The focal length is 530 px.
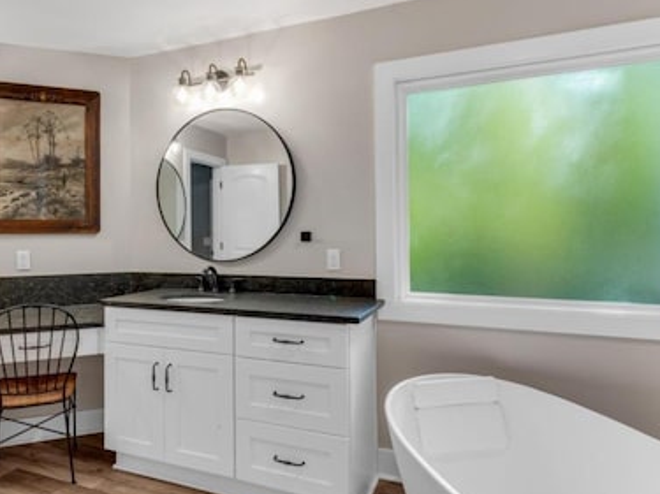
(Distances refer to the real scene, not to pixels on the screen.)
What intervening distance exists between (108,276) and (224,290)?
84 cm

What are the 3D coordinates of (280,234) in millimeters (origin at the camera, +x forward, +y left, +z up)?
(3058, 301, 77)

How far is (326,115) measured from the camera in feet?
9.61

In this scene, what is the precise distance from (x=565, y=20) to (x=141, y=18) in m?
2.14

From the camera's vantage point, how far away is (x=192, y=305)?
8.58 feet

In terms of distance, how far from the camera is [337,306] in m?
2.63

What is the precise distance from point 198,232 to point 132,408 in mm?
1085

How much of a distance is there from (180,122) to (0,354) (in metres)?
1.70

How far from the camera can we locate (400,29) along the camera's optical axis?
2.78m

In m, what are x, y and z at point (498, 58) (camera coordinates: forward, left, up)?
(2.62, -0.79, 0.91)

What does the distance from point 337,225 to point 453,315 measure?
2.45 ft

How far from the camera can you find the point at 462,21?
105 inches

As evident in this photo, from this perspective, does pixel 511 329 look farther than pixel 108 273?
No

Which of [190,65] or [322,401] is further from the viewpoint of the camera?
[190,65]

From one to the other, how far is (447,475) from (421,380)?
0.38 meters

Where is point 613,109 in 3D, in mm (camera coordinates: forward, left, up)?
(2572, -1263, 635)

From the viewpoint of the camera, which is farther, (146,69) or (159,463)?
(146,69)

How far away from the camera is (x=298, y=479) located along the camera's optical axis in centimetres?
248

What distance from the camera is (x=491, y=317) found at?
272 centimetres

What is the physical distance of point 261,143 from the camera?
119 inches

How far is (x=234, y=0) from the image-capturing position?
2.60m
